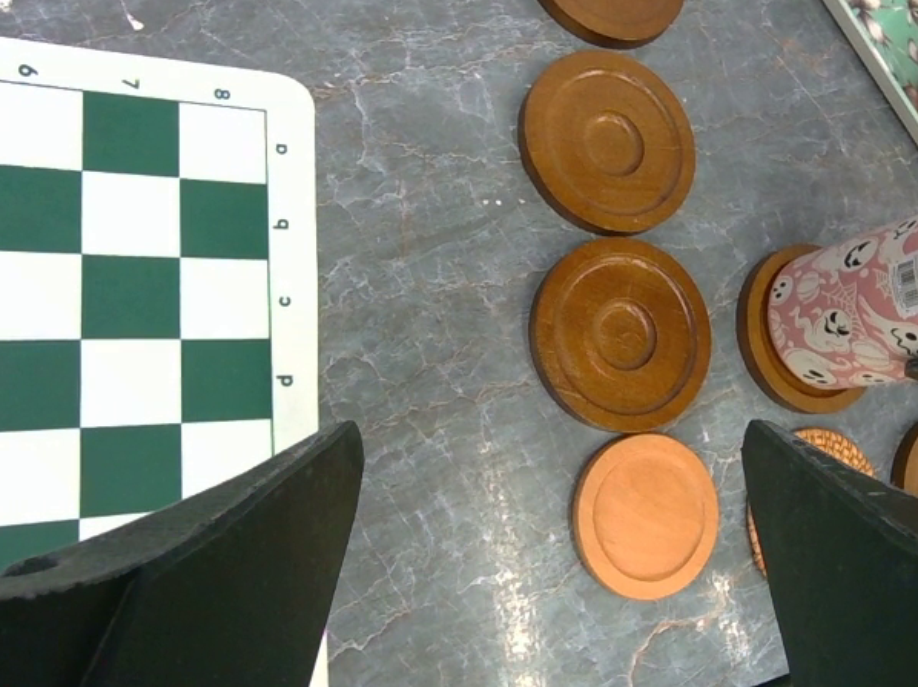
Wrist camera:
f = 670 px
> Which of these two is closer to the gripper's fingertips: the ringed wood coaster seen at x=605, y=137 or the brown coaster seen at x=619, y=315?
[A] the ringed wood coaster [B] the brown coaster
B
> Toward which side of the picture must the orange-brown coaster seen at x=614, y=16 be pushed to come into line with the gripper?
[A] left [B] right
A
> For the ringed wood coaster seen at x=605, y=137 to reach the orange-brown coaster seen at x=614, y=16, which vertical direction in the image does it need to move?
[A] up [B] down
A
